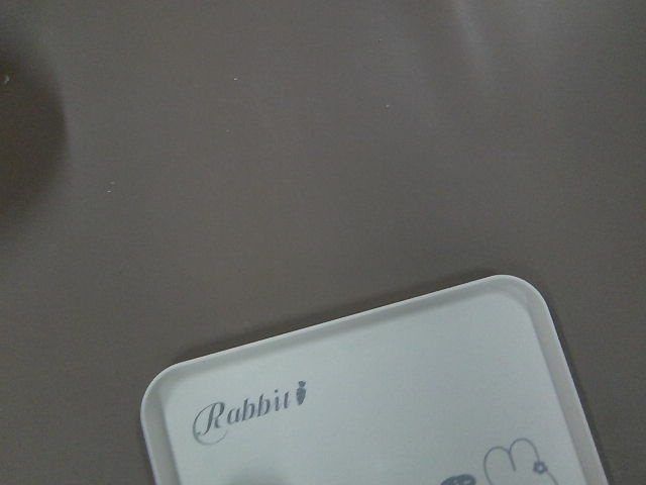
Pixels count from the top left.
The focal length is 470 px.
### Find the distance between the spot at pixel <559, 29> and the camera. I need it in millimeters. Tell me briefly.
Looks like 397mm.

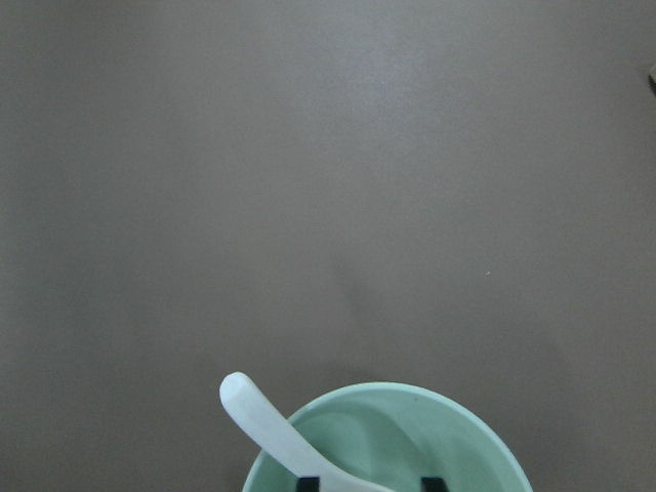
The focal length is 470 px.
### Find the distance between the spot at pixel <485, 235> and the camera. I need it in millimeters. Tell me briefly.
Looks like 300mm.

